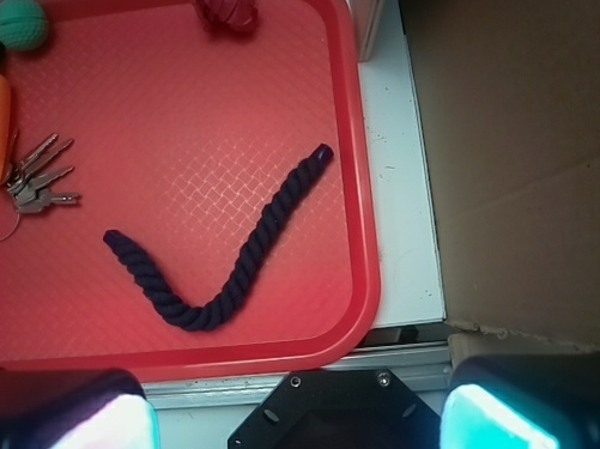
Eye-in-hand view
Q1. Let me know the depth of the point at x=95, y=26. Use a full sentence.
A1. From where the picture was taken, the point at x=95, y=26 is about 318 millimetres away.

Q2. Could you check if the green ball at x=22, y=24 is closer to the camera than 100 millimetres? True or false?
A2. False

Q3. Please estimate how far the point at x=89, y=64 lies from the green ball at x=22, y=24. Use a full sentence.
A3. The direct distance between the point at x=89, y=64 and the green ball at x=22, y=24 works out to 57 millimetres.

